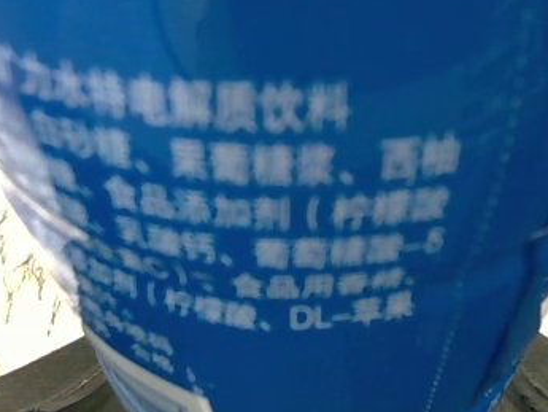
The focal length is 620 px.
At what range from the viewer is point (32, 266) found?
286 mm

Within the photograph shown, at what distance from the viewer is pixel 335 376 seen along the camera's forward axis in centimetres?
6.2

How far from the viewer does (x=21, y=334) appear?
0.27m

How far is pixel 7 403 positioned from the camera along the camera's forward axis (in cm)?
7.7

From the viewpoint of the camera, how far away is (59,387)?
8.5cm

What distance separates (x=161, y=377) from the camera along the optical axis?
0.226ft

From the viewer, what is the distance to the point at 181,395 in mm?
70
